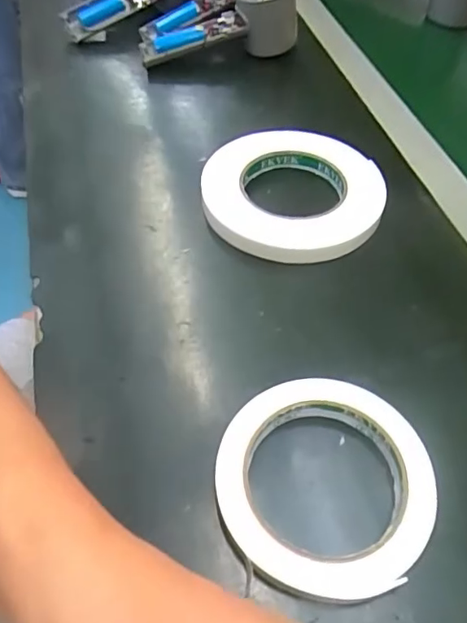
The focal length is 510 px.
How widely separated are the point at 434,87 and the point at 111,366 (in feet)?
1.842

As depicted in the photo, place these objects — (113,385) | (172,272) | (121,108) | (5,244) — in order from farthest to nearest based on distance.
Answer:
(5,244), (121,108), (172,272), (113,385)

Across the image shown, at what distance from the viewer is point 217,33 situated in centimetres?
50.4

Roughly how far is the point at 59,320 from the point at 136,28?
36.0 cm

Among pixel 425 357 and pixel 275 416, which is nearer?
pixel 275 416

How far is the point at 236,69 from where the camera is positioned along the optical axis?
0.513 metres

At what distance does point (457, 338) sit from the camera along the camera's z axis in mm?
313

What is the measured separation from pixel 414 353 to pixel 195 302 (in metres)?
0.142

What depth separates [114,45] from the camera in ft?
1.751

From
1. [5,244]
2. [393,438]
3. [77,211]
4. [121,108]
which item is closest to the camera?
[393,438]

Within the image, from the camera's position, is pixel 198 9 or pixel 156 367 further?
pixel 198 9

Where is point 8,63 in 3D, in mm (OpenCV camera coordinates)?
(-484, -533, 1127)

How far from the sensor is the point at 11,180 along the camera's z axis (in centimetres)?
140.5

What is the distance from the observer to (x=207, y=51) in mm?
501

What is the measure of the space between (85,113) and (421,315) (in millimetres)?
360

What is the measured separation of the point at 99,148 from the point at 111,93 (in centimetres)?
6.2

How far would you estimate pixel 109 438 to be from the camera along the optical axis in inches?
11.11

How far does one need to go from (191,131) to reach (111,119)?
7.6cm

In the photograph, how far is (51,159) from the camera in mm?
453

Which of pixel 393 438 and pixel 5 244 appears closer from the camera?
pixel 393 438

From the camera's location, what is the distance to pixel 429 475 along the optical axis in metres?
0.250

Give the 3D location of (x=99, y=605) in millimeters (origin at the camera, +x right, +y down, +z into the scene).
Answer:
(-38, 85, 147)

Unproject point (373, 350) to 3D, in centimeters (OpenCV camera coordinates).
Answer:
(8.7, 2.4, 31.6)
